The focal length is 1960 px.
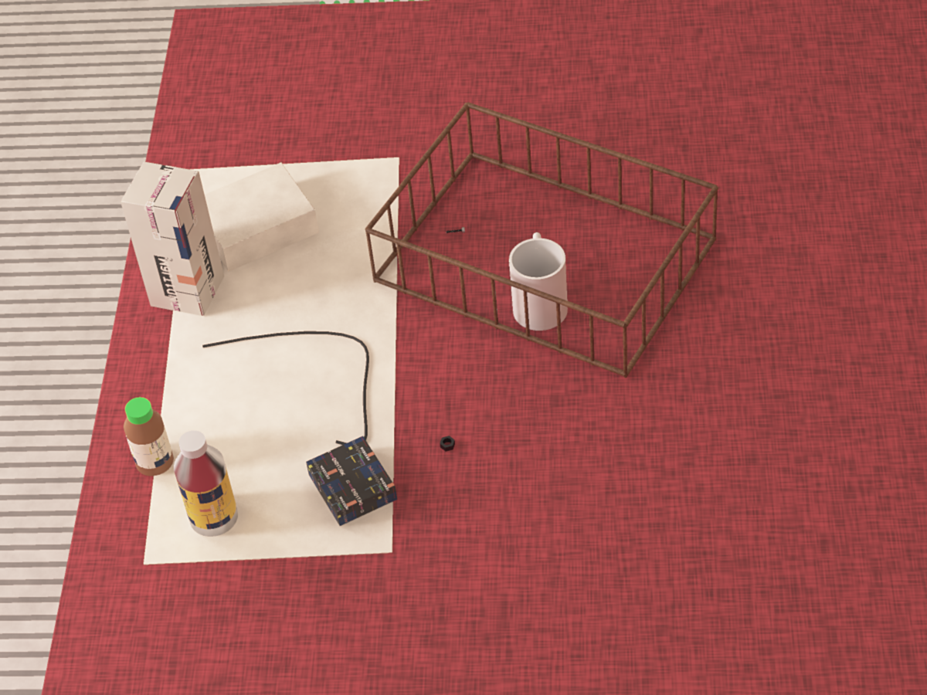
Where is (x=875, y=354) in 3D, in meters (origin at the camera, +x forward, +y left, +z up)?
(2.395, -0.504, -0.008)

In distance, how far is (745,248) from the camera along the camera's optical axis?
2.524m

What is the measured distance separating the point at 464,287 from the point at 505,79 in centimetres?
45.0

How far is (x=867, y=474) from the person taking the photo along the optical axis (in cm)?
227.8

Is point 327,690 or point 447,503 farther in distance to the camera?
point 447,503

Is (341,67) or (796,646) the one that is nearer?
(796,646)

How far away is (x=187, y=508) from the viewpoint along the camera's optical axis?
7.413 feet

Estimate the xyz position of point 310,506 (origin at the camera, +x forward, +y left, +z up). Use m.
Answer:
(2.304, 0.180, -0.187)

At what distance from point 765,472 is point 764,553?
0.372ft

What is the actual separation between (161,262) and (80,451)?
1.121 meters

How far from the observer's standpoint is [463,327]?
2.470 m

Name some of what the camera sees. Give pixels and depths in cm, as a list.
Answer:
- nut (447, 446): 233.8 cm

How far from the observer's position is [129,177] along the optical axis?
3.942m

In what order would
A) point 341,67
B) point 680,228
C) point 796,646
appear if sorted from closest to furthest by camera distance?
point 796,646
point 680,228
point 341,67

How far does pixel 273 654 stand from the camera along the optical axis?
7.141ft

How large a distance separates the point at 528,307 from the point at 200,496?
1.583 ft

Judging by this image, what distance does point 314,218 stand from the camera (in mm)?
2571

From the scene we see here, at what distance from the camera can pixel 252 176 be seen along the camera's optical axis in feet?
8.562
